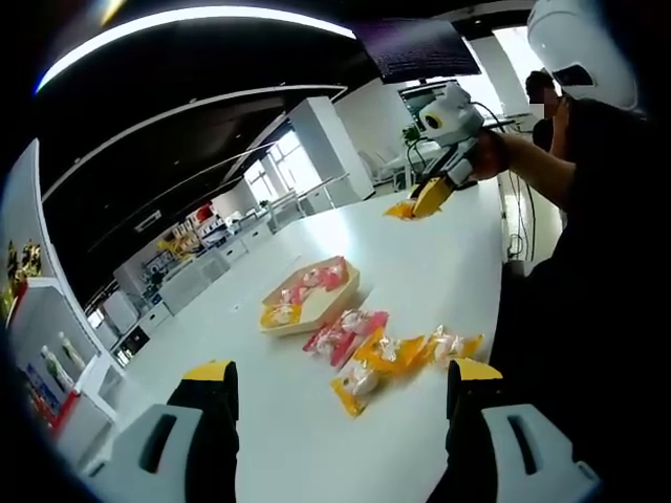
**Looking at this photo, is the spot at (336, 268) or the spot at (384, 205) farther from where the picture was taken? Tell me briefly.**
Probably the spot at (384, 205).

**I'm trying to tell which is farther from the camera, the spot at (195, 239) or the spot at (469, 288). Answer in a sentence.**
The spot at (195, 239) is the farther one.

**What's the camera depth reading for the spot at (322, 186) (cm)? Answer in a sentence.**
It's roughly 339.6 cm from the lens.

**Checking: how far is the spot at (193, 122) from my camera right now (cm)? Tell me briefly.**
Somewhere near 235.6 cm.

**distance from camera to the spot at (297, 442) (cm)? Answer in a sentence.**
I'd say 16.5 cm.

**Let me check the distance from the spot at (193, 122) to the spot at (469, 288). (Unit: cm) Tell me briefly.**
~384.7 cm

